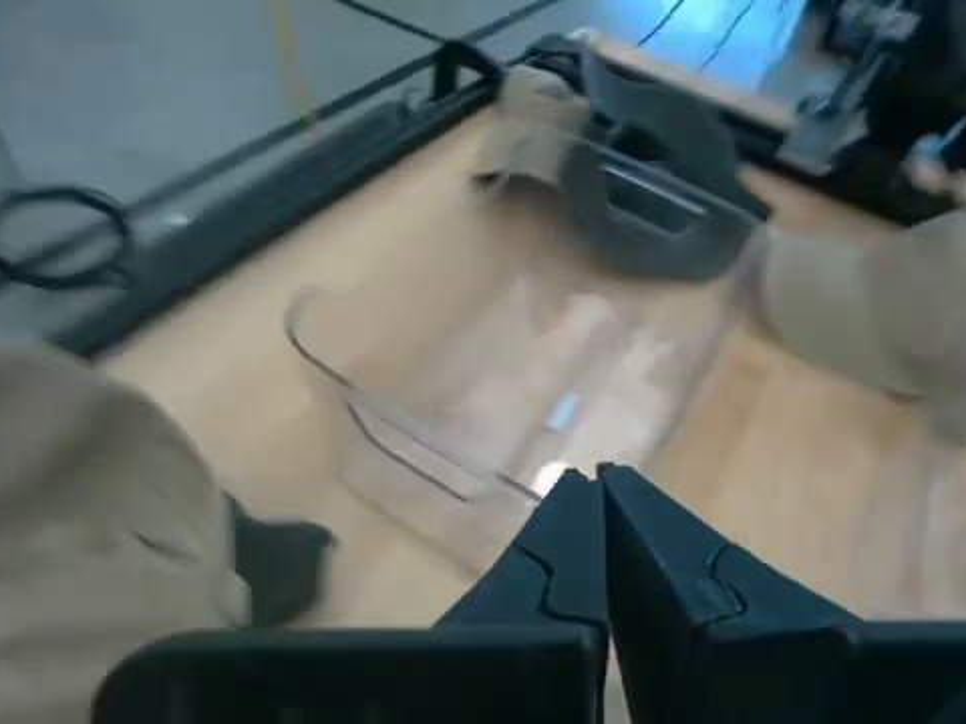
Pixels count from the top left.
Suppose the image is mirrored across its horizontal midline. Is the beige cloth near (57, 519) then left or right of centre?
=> left
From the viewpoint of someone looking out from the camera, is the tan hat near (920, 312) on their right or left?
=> right
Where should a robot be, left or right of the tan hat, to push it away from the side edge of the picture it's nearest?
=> right
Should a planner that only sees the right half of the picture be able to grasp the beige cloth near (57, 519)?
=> no
